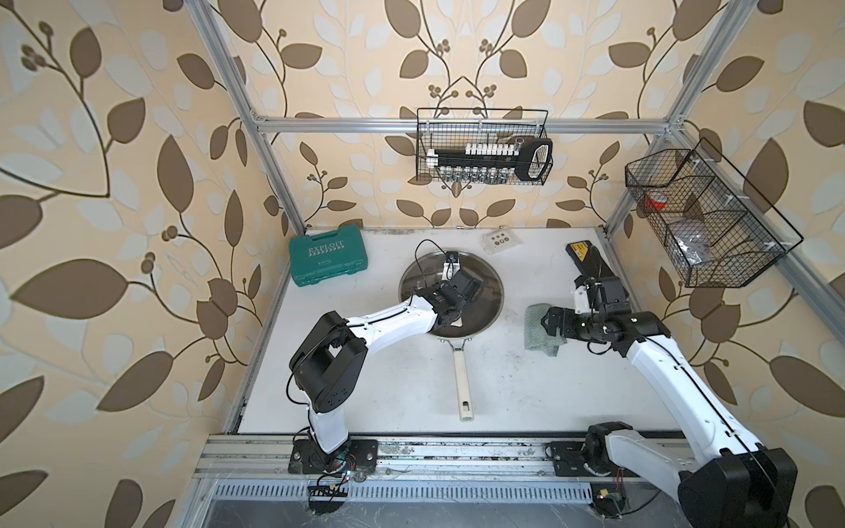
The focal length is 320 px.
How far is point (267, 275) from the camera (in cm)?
101.3
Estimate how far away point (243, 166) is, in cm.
92.6
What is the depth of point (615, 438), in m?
0.62
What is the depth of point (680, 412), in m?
0.46
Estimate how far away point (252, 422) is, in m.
0.80
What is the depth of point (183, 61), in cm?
69.7
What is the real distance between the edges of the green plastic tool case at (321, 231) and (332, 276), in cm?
20.3
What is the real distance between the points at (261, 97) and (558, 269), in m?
1.04
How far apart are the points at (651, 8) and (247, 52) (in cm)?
96.5
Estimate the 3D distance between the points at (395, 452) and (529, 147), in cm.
81.1
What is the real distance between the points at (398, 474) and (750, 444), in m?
0.63
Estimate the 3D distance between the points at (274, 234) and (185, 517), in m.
0.77
